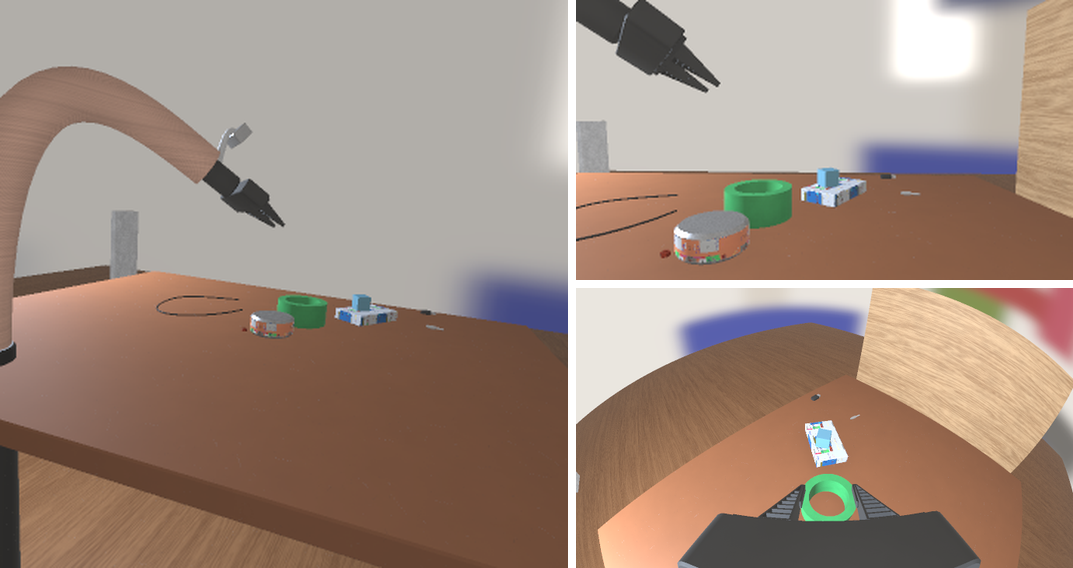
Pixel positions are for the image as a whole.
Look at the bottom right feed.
Straight-line range from the fingertips to the cube at (823, 438): 25 centimeters.
The distance from the fingertips to the roll of tape at (831, 486) is 21 centimeters.
The forward offset of the box at (824, 454) from the gripper's fingertips along the approach axis is 26 centimeters.
